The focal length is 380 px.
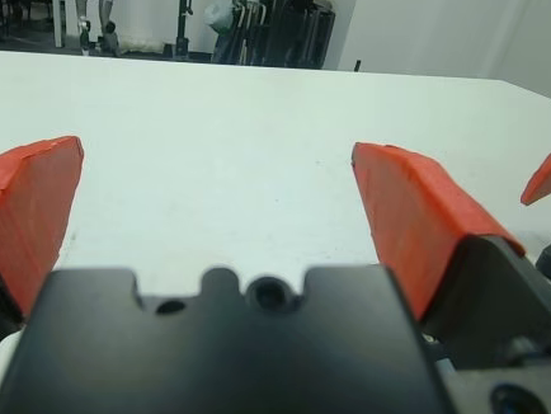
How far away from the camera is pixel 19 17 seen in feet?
10.705

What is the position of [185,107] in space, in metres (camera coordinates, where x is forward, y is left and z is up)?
(0.462, 0.111, 0.125)

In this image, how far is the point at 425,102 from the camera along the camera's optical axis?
2.050ft

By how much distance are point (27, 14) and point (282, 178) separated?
165.69 inches

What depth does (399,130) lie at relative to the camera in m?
0.501

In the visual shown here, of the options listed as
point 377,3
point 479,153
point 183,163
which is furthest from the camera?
point 377,3

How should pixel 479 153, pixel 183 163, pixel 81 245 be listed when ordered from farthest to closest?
pixel 479 153, pixel 183 163, pixel 81 245

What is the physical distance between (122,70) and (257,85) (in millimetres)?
211

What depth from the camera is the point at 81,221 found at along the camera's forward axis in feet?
0.820

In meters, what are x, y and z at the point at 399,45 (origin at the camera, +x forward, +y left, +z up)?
(2.832, -0.881, 1.164)

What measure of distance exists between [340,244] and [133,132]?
238 millimetres

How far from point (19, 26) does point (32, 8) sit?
0.224 meters

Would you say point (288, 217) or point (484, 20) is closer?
point (288, 217)

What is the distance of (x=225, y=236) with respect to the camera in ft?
0.867

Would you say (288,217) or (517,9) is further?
(517,9)

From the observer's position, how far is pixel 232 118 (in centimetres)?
45.3

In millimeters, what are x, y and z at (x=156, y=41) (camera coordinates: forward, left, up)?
(3422, 1115, 1571)

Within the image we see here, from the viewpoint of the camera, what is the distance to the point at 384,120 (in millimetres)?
525

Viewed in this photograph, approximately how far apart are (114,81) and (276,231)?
37.4 centimetres

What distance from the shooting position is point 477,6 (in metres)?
2.768

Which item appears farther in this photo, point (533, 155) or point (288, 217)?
point (533, 155)

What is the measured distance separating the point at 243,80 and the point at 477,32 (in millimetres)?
2892

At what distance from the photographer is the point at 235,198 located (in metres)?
0.307
